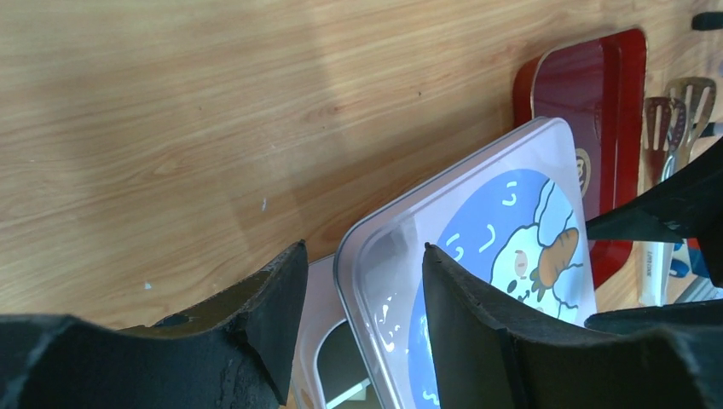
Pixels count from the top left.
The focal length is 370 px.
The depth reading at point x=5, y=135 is 13 cm.
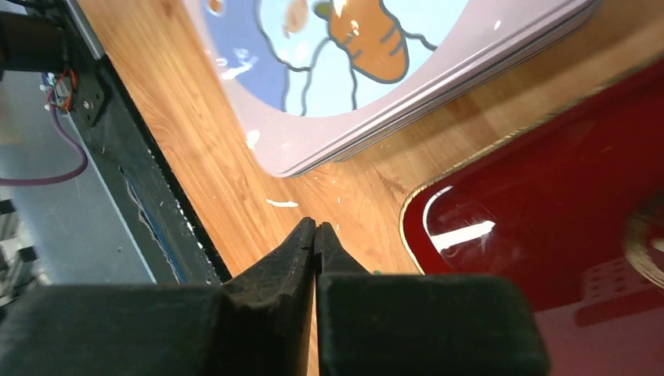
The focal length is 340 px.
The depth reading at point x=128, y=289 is 3 cm.
